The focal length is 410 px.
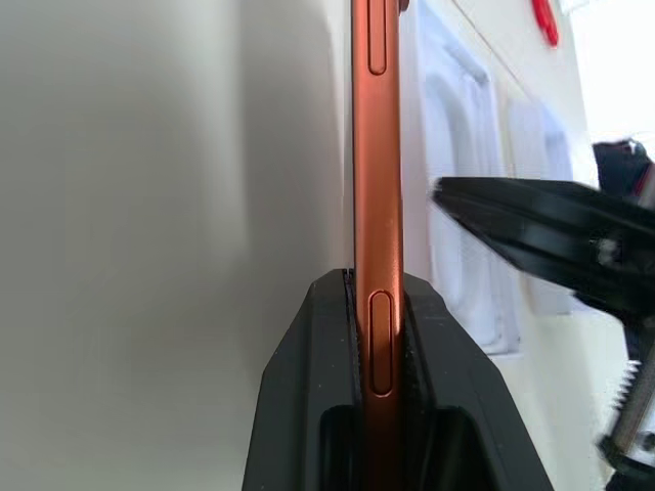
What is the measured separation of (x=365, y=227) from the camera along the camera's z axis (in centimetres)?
7.5

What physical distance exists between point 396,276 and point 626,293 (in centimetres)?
9.4

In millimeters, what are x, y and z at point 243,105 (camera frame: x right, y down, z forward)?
(-27, -46, 131)

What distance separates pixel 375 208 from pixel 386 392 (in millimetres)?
33

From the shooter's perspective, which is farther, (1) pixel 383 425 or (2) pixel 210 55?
(2) pixel 210 55

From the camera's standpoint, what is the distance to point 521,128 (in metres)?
0.36

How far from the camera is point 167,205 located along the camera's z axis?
4.17 inches

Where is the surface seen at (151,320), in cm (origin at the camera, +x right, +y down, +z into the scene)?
(-4.3, 1.8, 9.8)

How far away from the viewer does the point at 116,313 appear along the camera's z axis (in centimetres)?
9.3

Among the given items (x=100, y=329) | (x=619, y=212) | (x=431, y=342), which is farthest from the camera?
(x=619, y=212)

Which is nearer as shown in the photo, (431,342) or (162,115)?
(431,342)

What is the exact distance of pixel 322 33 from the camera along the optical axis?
16.6 cm

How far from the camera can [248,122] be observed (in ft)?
0.43

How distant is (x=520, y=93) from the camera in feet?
1.22

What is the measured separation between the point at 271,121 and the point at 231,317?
2.69 inches

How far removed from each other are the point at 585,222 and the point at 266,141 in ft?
0.34

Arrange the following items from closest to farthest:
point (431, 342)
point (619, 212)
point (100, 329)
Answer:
point (431, 342), point (100, 329), point (619, 212)

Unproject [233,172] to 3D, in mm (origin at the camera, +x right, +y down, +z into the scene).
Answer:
(-28, -23, 123)

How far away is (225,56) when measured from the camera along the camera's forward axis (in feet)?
0.42

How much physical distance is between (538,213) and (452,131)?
140mm

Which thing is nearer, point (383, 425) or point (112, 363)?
point (383, 425)

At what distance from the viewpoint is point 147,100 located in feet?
0.35
